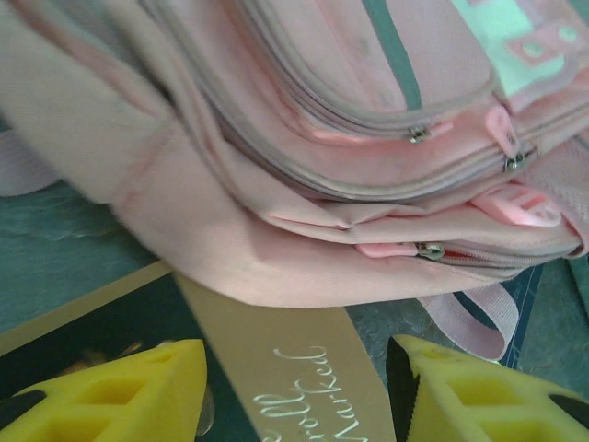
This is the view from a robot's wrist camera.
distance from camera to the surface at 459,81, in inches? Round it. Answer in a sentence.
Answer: The depth of the surface at 459,81 is 7 inches.
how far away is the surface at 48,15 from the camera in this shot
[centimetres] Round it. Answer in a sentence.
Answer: Relative to the camera, the surface at 48,15 sits at a depth of 12 centimetres.
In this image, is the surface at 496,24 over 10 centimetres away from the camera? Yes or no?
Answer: yes
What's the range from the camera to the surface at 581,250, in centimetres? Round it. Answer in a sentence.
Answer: From the viewpoint of this photo, the surface at 581,250 is 21 centimetres away.
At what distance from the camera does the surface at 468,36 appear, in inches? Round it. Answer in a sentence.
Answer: The estimated depth of the surface at 468,36 from the camera is 8 inches.
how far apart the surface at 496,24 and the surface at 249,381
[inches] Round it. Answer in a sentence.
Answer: The distance from the surface at 496,24 to the surface at 249,381 is 10 inches.
